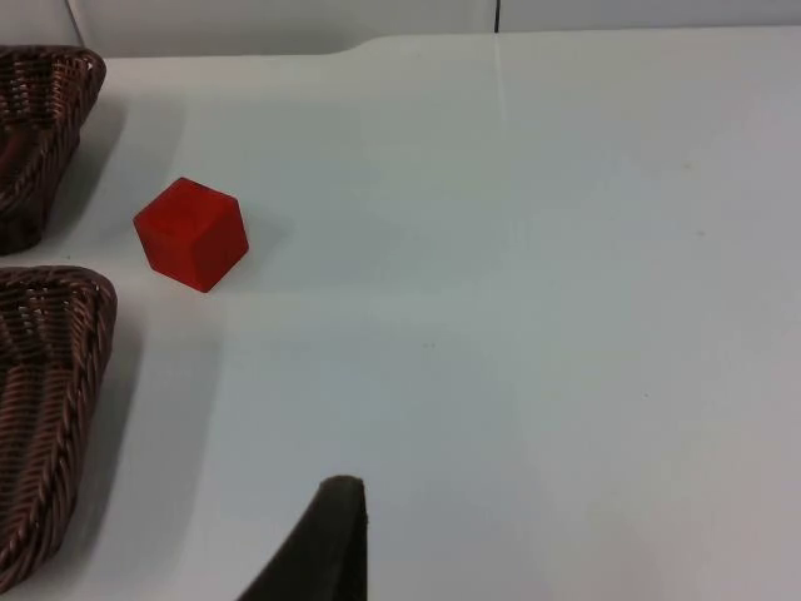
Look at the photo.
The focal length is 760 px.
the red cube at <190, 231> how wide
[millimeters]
74
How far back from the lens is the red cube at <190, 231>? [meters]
0.497
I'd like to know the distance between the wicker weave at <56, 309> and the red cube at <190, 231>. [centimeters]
9.5
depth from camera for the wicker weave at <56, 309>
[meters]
0.456
